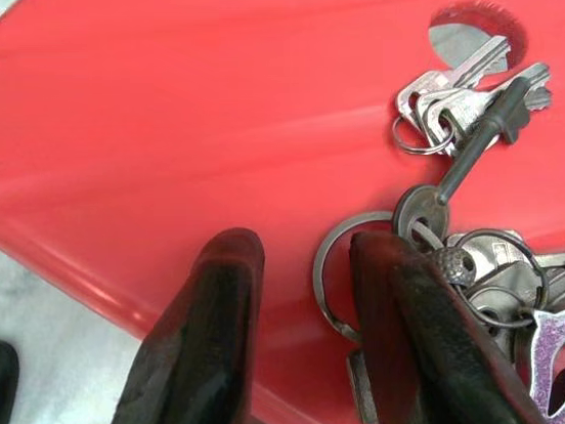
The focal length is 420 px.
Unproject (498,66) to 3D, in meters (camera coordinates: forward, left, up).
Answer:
(0.139, -0.072, 0.049)

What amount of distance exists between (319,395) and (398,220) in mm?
46

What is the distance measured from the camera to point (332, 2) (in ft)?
0.459

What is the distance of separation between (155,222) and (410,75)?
0.294 ft

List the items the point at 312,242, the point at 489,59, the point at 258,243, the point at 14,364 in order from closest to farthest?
1. the point at 258,243
2. the point at 312,242
3. the point at 489,59
4. the point at 14,364

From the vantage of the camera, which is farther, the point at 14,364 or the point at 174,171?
the point at 14,364

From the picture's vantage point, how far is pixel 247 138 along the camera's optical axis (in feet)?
0.394

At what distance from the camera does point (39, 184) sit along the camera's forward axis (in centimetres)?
11.3

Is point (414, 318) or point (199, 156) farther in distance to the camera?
point (199, 156)

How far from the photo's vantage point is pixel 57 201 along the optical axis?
0.111m

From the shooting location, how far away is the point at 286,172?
11.7cm

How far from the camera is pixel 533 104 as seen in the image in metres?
0.126

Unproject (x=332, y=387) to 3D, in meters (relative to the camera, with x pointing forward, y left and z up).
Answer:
(0.096, -0.011, -0.040)

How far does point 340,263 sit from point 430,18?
0.303 ft

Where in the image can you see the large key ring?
(331, 271)

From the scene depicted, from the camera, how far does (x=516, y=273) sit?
4.02 inches

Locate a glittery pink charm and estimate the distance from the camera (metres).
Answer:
(544, 358), 0.093 metres

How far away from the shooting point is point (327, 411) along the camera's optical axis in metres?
0.094
